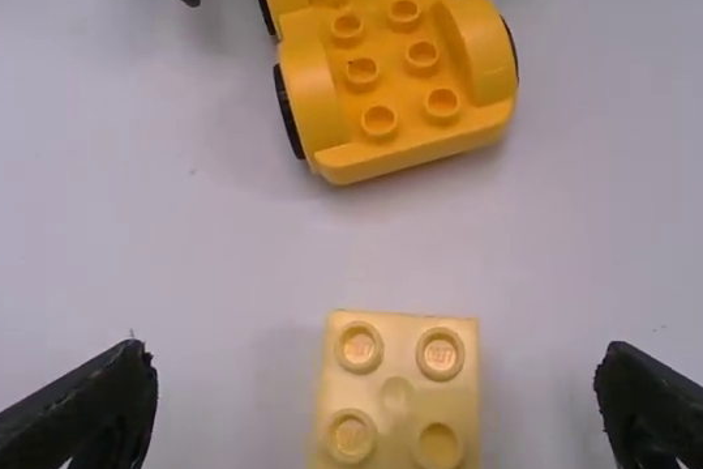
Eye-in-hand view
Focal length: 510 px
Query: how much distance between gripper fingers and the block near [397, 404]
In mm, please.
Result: 8
